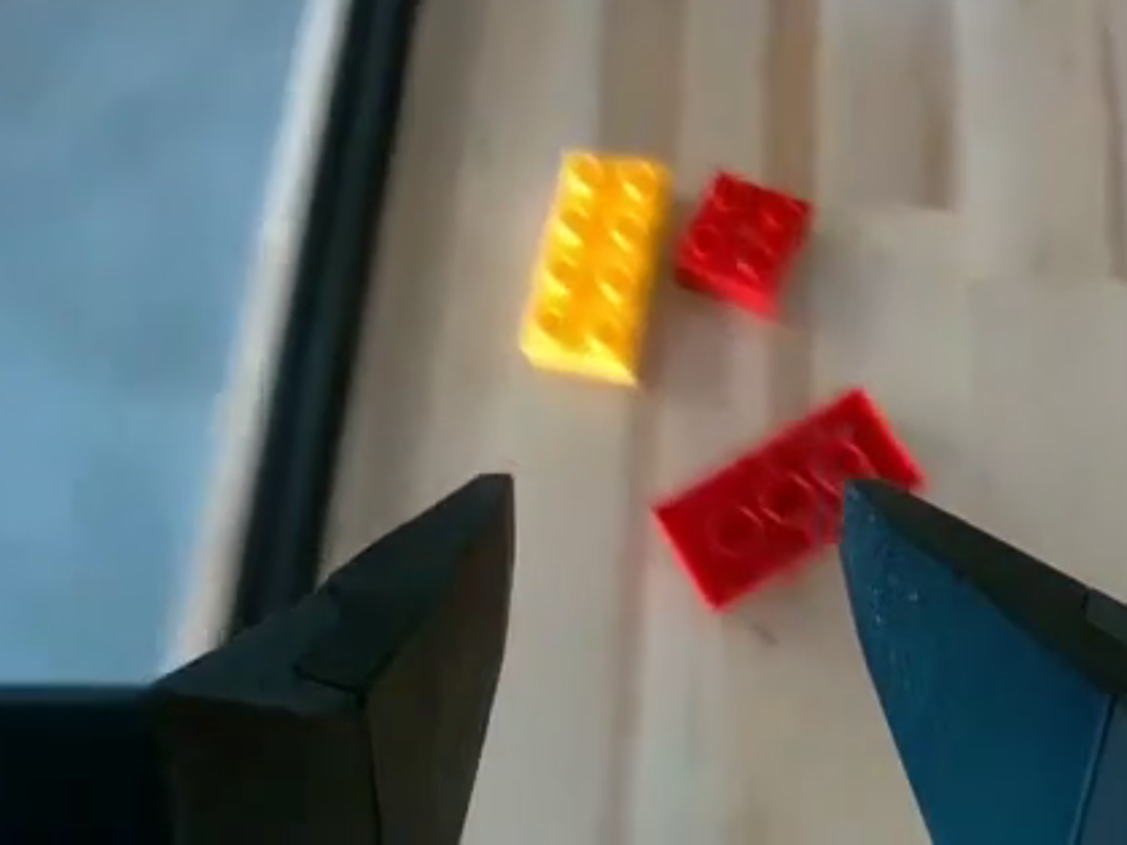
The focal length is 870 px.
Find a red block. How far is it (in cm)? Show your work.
Pixel: (754, 518)
Edges: (684, 561), (890, 435)
Span in pixels = √((890 − 684)² + (561 − 435)²) = 241 px
Physical span ≈ 6.3 cm
Depth = focal length × physical span / span in pixels = 870 × 6.3 / 241 = 22.7 cm
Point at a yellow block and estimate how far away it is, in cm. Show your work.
Pixel: (593, 281)
Edges: (575, 372), (615, 158)
Span in pixels = √((615 − 575)² + (372 − 158)²) = 218 px
Physical span ≈ 6.6 cm
Depth = focal length × physical span / span in pixels = 870 × 6.6 / 218 = 26.3 cm
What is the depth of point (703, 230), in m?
0.252
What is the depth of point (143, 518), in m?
1.249
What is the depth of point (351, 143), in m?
0.294
